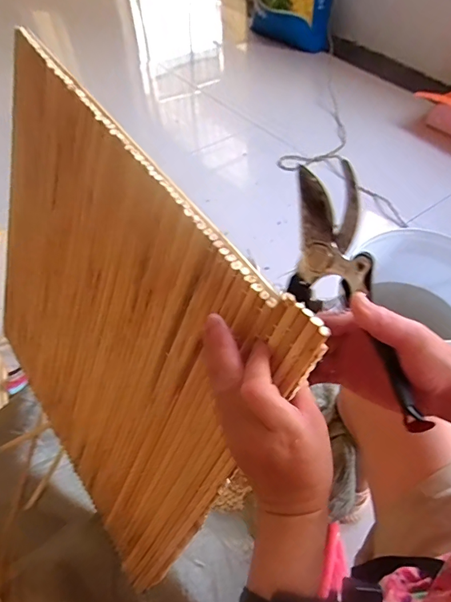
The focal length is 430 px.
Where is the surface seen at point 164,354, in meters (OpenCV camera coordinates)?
(-0.055, 0.051, 0.396)

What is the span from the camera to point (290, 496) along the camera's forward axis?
0.931 ft

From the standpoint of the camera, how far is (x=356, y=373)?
0.353 meters

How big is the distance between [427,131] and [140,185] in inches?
72.53

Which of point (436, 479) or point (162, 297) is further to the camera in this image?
point (436, 479)

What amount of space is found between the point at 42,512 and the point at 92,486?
3.36 inches

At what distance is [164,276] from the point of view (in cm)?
38.2

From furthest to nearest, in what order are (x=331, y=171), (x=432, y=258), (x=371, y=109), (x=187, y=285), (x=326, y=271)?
(x=371, y=109)
(x=331, y=171)
(x=432, y=258)
(x=187, y=285)
(x=326, y=271)

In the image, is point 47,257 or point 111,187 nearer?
point 111,187

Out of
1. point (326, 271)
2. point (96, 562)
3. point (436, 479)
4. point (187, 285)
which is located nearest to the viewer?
point (326, 271)

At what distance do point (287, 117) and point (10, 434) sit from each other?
170.5 cm

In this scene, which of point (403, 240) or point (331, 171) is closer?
point (403, 240)

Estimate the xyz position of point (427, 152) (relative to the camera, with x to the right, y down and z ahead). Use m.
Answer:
(0.900, -0.646, 1.918)

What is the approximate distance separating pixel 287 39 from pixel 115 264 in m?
2.482

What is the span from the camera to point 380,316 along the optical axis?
279 mm

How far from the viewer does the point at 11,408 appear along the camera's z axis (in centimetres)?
69.2

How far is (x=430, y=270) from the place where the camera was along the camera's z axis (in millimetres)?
914

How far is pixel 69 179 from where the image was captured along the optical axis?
1.587ft

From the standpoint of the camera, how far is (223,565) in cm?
53.6

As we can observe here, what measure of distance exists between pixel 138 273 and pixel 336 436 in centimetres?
40.6

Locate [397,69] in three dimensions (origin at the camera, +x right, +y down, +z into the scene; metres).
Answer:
(0.913, -1.196, 2.354)

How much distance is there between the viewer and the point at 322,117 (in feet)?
6.246

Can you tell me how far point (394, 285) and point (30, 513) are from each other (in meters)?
0.846
